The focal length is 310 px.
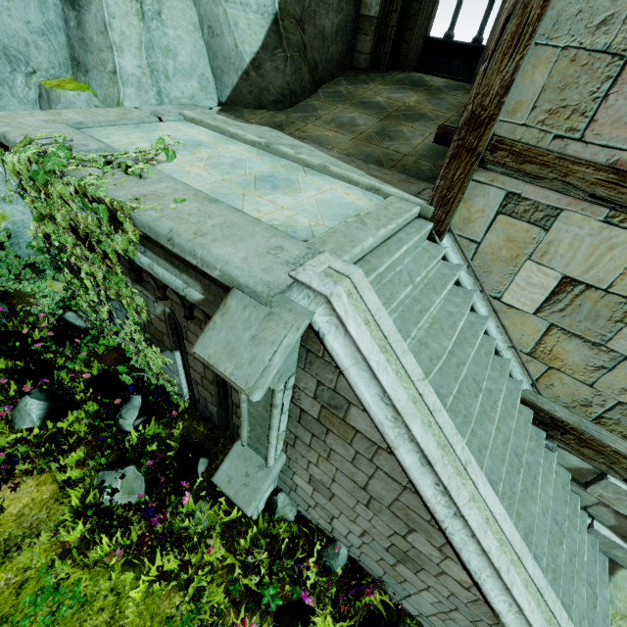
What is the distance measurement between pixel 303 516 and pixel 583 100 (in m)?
5.74

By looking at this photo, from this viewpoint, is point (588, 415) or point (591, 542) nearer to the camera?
point (588, 415)

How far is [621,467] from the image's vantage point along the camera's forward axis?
3961mm

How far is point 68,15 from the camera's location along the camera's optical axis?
5.51 m

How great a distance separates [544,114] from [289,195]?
267 cm

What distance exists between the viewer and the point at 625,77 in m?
2.62

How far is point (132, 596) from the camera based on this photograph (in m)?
3.46

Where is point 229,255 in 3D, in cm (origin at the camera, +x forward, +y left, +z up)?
(254, 68, 47)

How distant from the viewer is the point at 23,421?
4414 millimetres

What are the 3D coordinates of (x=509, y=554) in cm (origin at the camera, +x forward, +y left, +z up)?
(284, -178, -218)

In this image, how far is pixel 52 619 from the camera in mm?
3314

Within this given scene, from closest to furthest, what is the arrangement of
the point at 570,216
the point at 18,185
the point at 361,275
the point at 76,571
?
1. the point at 361,275
2. the point at 570,216
3. the point at 76,571
4. the point at 18,185

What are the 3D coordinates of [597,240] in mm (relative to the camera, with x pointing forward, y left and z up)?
(3223, -2915, 750)

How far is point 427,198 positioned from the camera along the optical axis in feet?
13.3

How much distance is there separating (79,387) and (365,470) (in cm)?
524

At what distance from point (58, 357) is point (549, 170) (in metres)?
7.63

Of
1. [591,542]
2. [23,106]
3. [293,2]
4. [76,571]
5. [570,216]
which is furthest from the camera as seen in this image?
[23,106]

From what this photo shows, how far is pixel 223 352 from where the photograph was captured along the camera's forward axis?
7.55ft

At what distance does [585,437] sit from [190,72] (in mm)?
8817

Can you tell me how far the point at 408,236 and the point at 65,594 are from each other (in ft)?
17.9

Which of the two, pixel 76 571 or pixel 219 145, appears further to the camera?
pixel 219 145

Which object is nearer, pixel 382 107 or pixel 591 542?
pixel 591 542

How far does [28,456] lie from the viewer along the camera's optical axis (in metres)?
4.41
